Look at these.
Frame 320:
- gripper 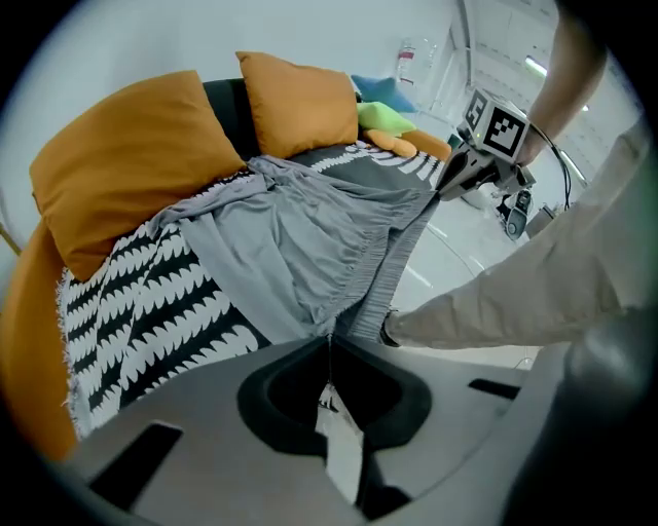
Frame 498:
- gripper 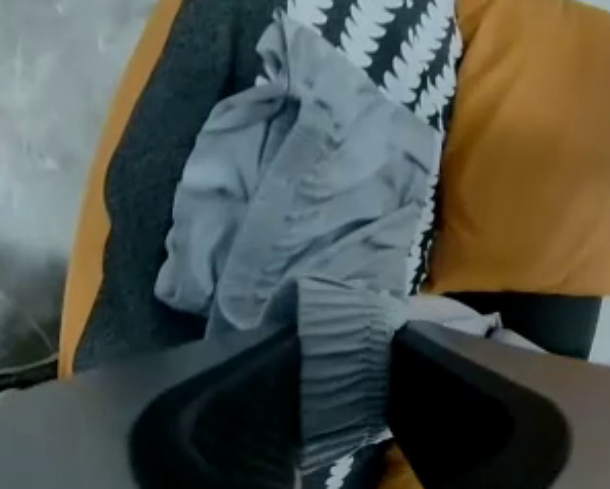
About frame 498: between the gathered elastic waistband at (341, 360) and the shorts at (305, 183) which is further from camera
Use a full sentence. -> Comparing the gathered elastic waistband at (341, 360) with the shorts at (305, 183), the object at greater depth is the shorts.
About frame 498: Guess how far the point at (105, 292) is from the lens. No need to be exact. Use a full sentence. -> Relative to the camera, the point at (105, 292) sits at a depth of 7 inches.
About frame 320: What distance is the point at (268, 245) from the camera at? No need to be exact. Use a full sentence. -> The camera sees the point at (268, 245) at a depth of 9 inches.
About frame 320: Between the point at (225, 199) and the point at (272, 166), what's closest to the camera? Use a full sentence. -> Checking the point at (225, 199) against the point at (272, 166), the one with less depth is the point at (225, 199).
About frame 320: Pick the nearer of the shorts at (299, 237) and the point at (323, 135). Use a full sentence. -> Of the two, the shorts at (299, 237) and the point at (323, 135), the one nearest the camera is the shorts at (299, 237).
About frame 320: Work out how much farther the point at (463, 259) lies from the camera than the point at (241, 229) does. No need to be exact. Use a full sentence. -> Compared with the point at (241, 229), the point at (463, 259) is farther from the lens by 32 inches.
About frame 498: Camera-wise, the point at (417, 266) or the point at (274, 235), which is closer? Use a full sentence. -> Of the point at (417, 266) and the point at (274, 235), nearest the camera position is the point at (274, 235).
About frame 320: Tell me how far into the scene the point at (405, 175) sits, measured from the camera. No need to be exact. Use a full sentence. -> The distance between the lens and the point at (405, 175) is 22 inches.
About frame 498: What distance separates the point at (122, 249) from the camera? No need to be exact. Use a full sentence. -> Relative to the camera, the point at (122, 249) sits at a depth of 7 inches.
